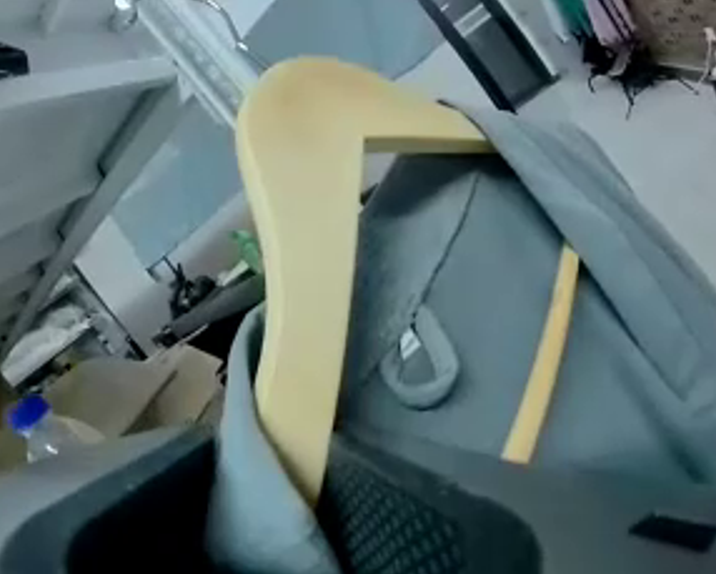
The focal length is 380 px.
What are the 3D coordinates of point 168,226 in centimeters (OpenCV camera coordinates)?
(-106.8, -32.7, 194.7)

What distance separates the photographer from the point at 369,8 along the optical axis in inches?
44.77

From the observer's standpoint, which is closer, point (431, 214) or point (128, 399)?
point (431, 214)

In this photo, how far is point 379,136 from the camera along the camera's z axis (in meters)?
0.14

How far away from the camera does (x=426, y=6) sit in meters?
1.10

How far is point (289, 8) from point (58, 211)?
123.2 cm

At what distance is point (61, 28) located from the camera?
129.69 inches

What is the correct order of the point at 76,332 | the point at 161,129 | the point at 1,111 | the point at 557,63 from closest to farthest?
the point at 1,111 < the point at 161,129 < the point at 76,332 < the point at 557,63

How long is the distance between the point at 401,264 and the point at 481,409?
69 mm

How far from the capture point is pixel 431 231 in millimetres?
167

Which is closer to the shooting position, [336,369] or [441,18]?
[336,369]

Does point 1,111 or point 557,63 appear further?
point 557,63

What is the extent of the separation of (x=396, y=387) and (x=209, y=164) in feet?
5.90

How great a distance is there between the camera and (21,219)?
14.35 inches

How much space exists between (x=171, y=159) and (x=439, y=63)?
4.492 feet

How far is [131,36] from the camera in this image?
13.649 feet

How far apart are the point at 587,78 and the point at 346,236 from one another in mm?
5212

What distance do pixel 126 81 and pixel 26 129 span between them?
0.366 feet

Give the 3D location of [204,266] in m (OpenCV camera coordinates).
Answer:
(-0.855, -0.099, 1.998)

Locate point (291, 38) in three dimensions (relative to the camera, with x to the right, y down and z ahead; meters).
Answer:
(-0.220, -0.963, 1.264)

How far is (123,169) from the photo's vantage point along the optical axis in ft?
1.48

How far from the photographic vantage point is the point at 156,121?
39.0cm

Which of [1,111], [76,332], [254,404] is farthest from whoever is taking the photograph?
[76,332]
